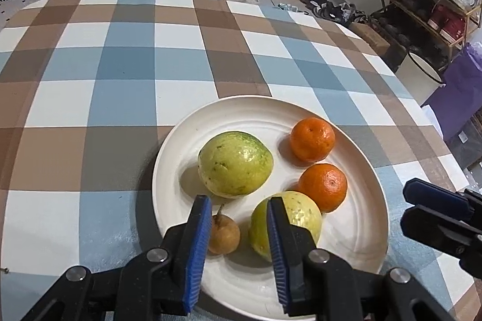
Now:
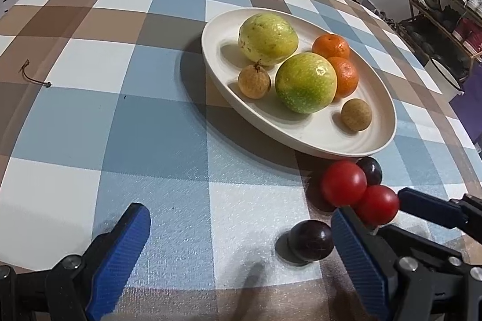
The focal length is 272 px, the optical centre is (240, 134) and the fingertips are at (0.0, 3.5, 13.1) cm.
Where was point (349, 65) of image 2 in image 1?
[336, 172]
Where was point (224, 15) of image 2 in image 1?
[181, 126]
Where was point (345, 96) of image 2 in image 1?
[332, 210]
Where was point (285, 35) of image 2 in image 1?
[256, 171]
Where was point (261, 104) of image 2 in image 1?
[232, 256]
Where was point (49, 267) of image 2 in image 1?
out of view
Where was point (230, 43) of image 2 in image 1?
[189, 166]
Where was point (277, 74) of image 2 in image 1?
[249, 228]
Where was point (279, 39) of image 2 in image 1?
[248, 179]
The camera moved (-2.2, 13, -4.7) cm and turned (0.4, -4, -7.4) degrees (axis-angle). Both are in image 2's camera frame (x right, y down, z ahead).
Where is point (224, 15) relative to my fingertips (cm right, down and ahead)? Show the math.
In image 1: (181, 126)
Lens distortion: too large to triangulate
Depth by eye ≈ 29.5 cm
Right of the camera ≈ -1.8 cm
Down from the camera ≈ -13.9 cm
Offset = (right, down, depth) − fingertips = (-1.8, -13.9, 29.5) − (0.0, 3.5, 13.1) = (-1.8, -17.4, 16.4) cm
Between the fingers? no
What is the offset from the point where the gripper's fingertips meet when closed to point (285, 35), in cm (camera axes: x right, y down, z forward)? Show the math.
In image 1: (256, 171)
Lens distortion: small
With the camera's turn undone = (256, 171) rotated by (-0.4, 4, 7.4) degrees = (270, 176)
Disparity in y = 176 − 35 = 141 px
Pixels from centre = 176 − 134 = 42 px
Depth = (focal length × move down − pixels from centre × move ahead) / disparity = (272 × 13 − 42 × (-4.7)) / 141 = (3536 − (-197.4)) / 141 = 3733.4 / 141 = 26.5 cm
Right of the camera ≈ 4.6 cm
Down from the camera ≈ -10.2 cm
Offset = (right, down, depth) − fingertips = (4.6, -10.2, 26.5) − (0.0, 3.5, 13.1) = (4.6, -13.7, 13.4) cm
Between the fingers? no
